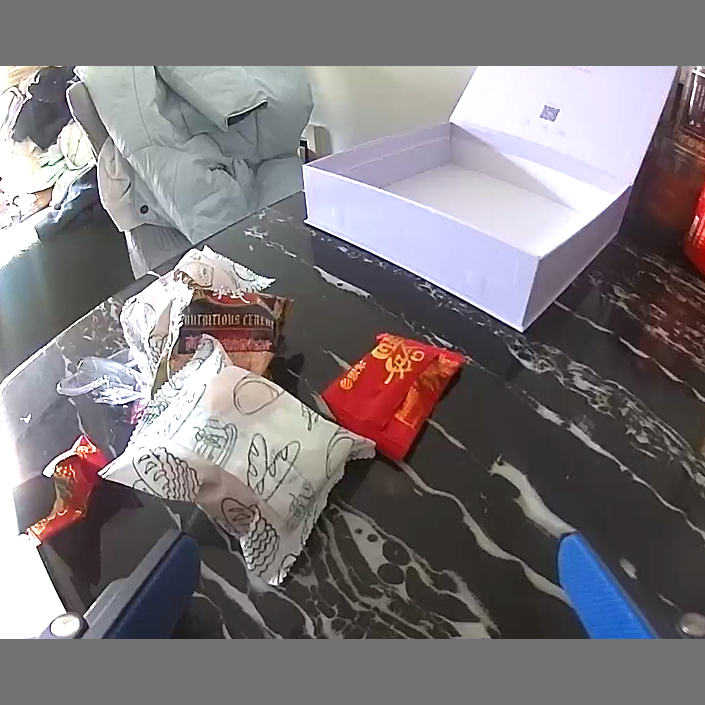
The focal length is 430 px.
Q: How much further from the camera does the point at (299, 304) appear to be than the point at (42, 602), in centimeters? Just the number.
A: 14.2
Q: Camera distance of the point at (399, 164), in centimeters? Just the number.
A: 43.0
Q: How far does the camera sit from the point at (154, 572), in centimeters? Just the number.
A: 7.8
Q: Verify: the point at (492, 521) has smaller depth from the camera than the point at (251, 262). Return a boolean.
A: true
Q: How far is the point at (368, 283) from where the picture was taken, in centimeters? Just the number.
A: 31.9
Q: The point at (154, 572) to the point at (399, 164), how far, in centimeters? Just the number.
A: 44.2
